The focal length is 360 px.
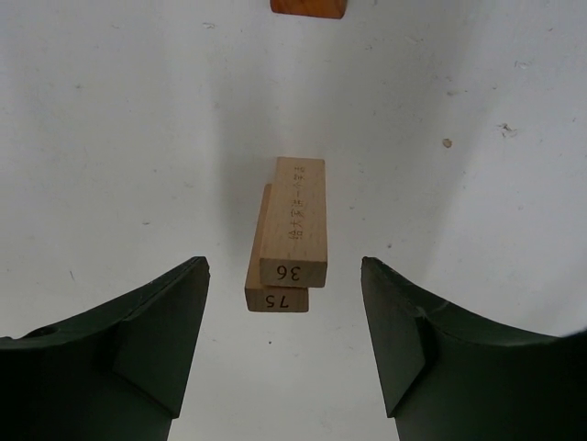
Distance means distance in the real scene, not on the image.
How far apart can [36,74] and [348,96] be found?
0.143 meters

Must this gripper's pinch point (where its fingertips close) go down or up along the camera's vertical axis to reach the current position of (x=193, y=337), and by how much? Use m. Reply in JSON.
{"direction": "down", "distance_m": 0.024}

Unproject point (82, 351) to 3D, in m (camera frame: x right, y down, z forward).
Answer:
(-0.039, 0.023, 0.064)

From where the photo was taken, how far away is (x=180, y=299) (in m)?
0.116

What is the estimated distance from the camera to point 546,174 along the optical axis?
0.182 metres

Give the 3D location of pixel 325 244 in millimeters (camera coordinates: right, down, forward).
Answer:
(11, 7, 134)

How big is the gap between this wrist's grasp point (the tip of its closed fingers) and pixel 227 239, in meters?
0.080

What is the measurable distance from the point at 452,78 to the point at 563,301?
184 mm

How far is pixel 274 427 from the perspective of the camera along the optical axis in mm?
389

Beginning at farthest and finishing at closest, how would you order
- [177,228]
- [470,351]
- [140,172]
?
[177,228] → [140,172] → [470,351]

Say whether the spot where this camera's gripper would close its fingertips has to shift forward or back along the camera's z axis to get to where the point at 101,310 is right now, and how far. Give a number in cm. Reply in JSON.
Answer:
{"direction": "back", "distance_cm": 5.9}

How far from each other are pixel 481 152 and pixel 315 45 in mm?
96

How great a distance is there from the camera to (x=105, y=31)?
0.150 m

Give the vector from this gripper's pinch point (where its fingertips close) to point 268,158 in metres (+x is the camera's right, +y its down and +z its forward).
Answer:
(-0.008, -0.051, 0.035)

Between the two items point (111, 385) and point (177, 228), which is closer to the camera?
point (111, 385)

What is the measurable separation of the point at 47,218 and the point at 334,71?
0.189 meters

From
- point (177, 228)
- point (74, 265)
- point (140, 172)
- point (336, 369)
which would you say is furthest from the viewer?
point (336, 369)

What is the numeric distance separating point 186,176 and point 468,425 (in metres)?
0.170

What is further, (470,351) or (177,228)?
(177,228)

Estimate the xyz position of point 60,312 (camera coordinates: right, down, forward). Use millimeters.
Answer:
(-183, 67, 275)

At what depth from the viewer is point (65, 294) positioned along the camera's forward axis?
26.1 centimetres

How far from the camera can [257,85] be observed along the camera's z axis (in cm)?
16.2

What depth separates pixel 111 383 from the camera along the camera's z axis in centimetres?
7.4

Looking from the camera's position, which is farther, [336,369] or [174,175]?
[336,369]

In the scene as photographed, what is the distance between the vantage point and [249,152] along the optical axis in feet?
0.600

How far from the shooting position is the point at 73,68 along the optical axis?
0.525 feet

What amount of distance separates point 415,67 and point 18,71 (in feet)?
0.584
